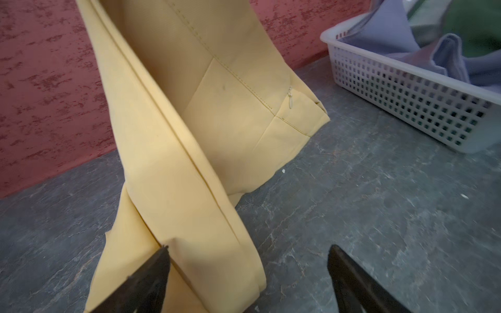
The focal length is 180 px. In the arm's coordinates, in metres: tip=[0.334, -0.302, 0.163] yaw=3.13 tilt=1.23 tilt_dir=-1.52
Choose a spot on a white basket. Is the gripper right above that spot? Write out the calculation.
White basket: pixel (451, 109)
Where the gripper would land: (270, 298)
Gap right in the picture ≈ 0.263 m
Gap up in the picture ≈ 0.170 m
Picture right, in the arm's axes = (cos(yaw), sin(yaw)) = (cos(3.13), sin(3.13)) = (-1.000, 0.012)
Picture up, in the arm's axes = (-sin(yaw), cos(yaw)) = (-0.012, -1.000)
Move = gap right × picture right + gap up × picture up = 0.263 × (-1.000, 0.012) + 0.170 × (-0.012, -1.000) = (-0.265, -0.167) m
Target = tip + move = (0.334, -0.302) + (-0.265, -0.167) = (0.069, -0.469) m
Length of the move = √((-0.265)² + (-0.167)²) = 0.313 m
Lined up (within 0.02 m)? 0.313 ≥ 0.02, so no
